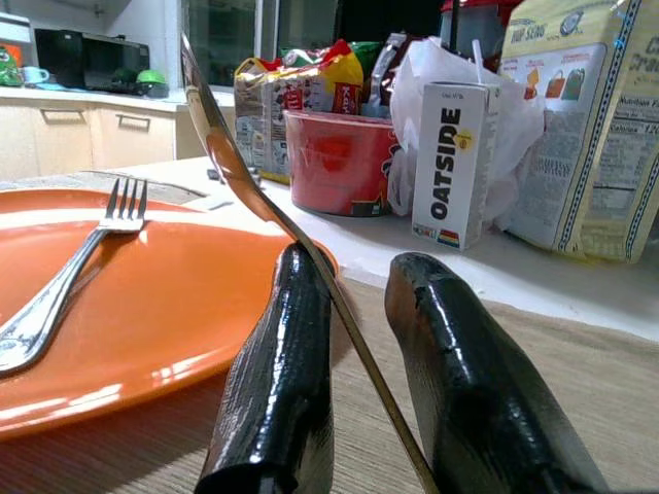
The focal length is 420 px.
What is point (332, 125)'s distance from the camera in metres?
0.330

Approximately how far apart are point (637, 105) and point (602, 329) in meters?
0.164

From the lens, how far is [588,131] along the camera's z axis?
0.277m

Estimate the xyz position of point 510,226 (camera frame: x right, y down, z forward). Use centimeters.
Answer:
(14.9, -1.3, 33.9)

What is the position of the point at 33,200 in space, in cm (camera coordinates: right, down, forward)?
(-19.0, -2.8, 26.7)

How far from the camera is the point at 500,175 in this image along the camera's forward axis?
0.991 feet

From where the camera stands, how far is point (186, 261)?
0.726 ft

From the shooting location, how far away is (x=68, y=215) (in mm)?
263

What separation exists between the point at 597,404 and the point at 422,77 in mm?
236

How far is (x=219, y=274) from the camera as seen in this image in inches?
8.26

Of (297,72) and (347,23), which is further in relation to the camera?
(347,23)

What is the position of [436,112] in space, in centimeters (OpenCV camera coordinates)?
(7.4, -9.0, 28.5)

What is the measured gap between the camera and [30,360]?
0.135 metres

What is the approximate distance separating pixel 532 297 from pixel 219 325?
17.9 cm

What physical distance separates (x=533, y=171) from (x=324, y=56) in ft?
0.854

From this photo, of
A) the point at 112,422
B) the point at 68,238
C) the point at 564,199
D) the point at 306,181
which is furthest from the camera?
the point at 306,181

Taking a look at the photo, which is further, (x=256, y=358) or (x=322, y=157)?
(x=322, y=157)

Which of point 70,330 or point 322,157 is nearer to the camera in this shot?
point 70,330

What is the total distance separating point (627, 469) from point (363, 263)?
0.540ft

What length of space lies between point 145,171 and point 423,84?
31.3 cm

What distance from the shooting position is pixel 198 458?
11.1 cm

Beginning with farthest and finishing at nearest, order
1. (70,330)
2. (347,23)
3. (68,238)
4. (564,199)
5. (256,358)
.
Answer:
1. (347,23)
2. (564,199)
3. (68,238)
4. (70,330)
5. (256,358)

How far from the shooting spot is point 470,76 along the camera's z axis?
0.286 metres
